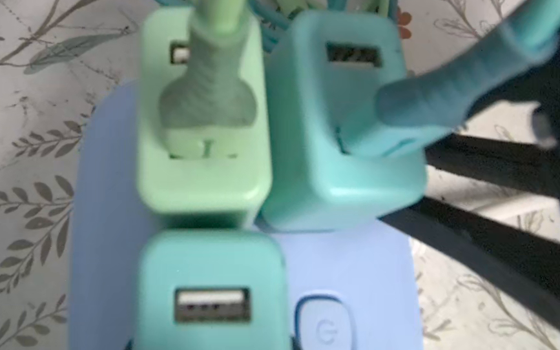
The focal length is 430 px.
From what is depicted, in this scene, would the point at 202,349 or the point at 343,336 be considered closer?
the point at 202,349

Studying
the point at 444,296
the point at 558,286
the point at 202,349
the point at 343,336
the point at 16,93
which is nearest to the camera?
the point at 202,349

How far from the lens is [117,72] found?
16.0cm

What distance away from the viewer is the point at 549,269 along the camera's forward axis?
99mm

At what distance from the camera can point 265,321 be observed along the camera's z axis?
0.075m

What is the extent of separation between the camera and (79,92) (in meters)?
0.156

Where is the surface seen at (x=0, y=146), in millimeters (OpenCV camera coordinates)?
(-103, -9, 146)

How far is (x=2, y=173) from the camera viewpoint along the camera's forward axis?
0.145 metres

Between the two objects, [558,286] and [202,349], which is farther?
[558,286]

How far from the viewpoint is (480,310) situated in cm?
17.5

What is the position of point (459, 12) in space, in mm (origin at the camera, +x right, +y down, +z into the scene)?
(76, -67, 197)

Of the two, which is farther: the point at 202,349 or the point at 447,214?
the point at 447,214

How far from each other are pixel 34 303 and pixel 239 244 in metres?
0.104

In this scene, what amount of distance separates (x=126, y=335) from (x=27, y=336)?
2.10 inches

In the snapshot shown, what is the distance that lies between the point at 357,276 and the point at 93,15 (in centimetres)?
13.3

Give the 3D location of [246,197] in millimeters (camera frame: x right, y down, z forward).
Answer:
(-6, 4, 78)

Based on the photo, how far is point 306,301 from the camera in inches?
4.79

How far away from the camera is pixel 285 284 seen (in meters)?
0.077

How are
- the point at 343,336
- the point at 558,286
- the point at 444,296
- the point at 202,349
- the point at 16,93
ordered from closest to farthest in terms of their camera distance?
the point at 202,349 → the point at 558,286 → the point at 343,336 → the point at 16,93 → the point at 444,296

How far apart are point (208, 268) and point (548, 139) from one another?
57 mm

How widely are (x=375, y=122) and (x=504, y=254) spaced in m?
0.046

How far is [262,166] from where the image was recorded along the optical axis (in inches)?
3.15
